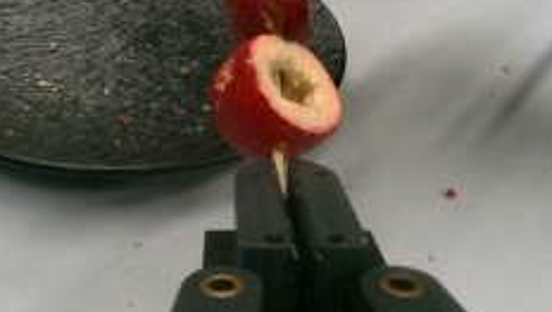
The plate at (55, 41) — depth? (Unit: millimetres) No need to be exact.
238 mm
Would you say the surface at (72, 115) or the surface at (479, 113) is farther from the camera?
the surface at (479, 113)
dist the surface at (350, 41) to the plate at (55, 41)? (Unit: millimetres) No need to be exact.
160 mm
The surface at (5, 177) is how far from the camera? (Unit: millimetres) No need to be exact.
185 mm
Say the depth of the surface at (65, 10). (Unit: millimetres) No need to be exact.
259 mm
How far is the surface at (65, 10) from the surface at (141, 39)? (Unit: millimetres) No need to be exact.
45 mm
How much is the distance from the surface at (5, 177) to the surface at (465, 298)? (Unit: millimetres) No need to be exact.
171 mm
